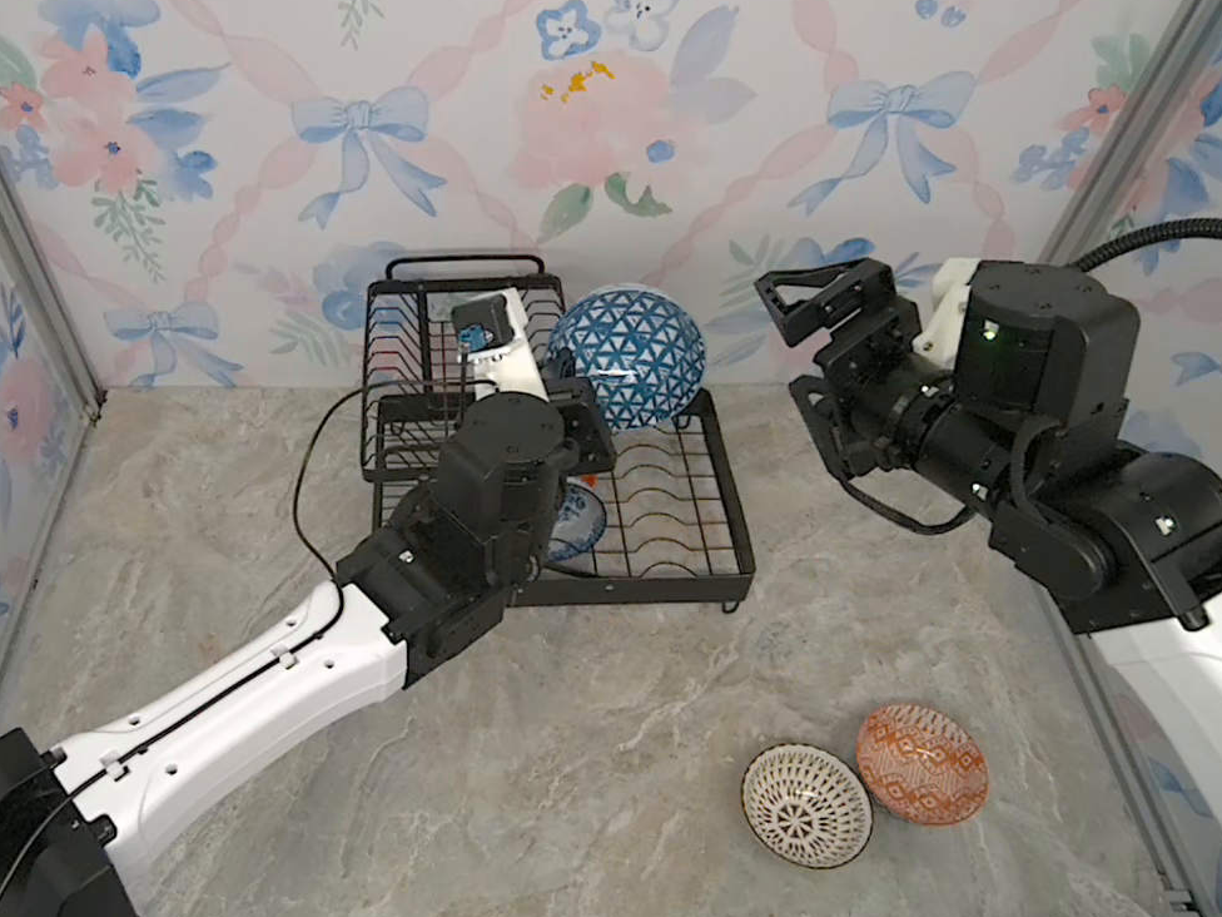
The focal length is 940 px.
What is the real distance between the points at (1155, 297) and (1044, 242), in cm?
15.9
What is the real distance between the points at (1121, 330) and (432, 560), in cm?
35.9
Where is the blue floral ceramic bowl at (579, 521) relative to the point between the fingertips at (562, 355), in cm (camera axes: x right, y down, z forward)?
4.8, 13.8, 34.2
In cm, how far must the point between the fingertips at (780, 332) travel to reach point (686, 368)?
8.1
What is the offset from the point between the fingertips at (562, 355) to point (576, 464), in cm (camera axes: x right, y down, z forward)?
0.4, 8.4, -6.1
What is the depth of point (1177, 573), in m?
0.405
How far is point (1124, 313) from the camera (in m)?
0.415
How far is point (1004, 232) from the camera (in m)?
1.066
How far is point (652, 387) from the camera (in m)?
0.716
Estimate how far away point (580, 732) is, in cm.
93.7
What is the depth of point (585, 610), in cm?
102.1
